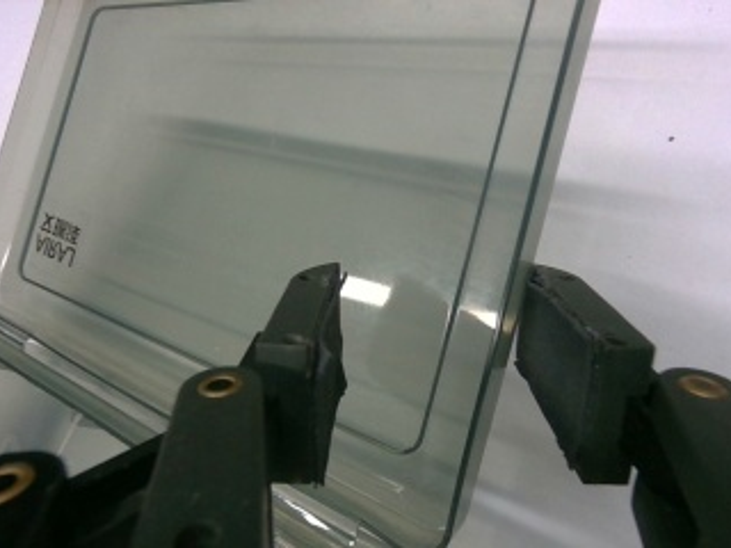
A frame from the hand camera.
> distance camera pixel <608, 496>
~11.5 centimeters
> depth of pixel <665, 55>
~15.2 centimeters
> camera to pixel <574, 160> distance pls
~15.1 centimeters
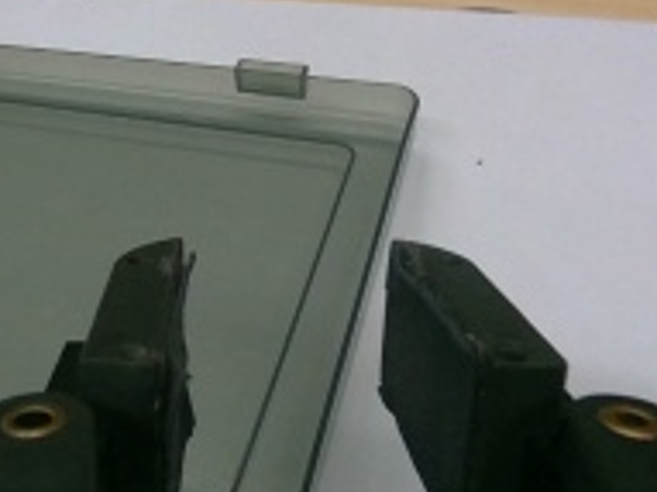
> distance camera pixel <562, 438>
~7.5 centimeters
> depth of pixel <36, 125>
~21.8 centimeters
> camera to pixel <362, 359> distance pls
~16.8 centimeters
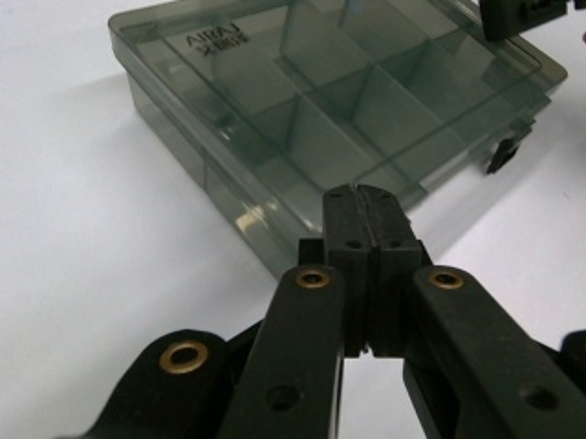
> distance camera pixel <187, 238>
~17.3 centimeters
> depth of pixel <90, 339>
~14.6 centimeters
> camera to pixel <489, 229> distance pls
~20.7 centimeters
